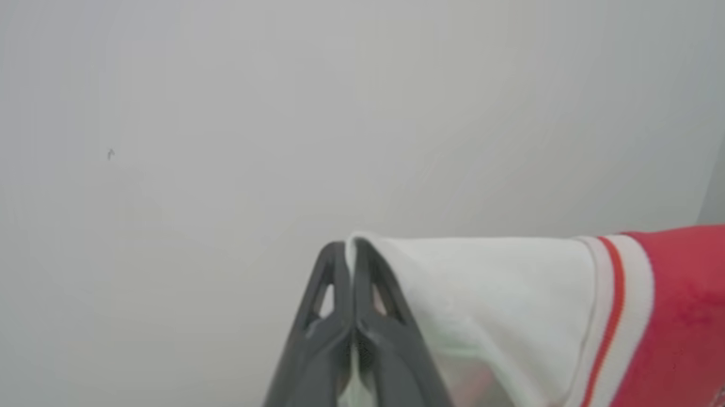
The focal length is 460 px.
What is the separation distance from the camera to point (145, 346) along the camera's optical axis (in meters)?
0.491

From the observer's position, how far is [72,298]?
43.2 cm

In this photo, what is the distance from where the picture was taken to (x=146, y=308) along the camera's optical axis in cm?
46.8

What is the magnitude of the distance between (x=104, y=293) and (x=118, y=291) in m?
0.012

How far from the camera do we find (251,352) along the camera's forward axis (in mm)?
543

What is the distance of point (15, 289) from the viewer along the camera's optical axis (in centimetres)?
40.6

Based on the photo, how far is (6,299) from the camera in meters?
0.408

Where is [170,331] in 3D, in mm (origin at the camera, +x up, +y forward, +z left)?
(-136, 492, 204)

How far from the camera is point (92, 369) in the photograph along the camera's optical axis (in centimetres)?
48.2

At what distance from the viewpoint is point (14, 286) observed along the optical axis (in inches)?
15.91

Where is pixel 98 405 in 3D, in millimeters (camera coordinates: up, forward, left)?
(-222, 505, 290)

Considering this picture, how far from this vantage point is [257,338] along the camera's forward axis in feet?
1.760

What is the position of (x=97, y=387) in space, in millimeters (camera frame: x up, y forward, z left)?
(-198, 494, 285)
